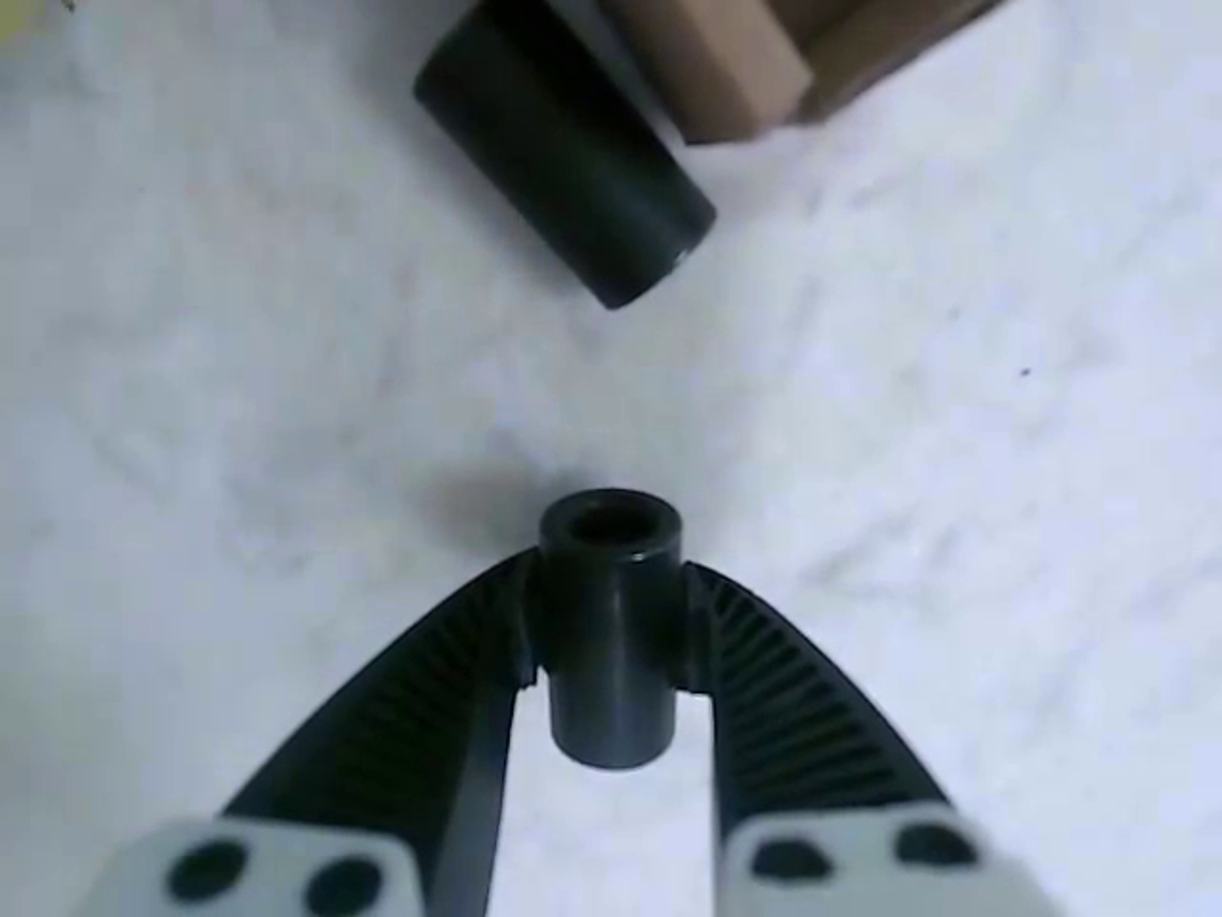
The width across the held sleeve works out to 0.7 inches.
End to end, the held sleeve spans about 1.5 inches.
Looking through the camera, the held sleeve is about 4.2 inches away.
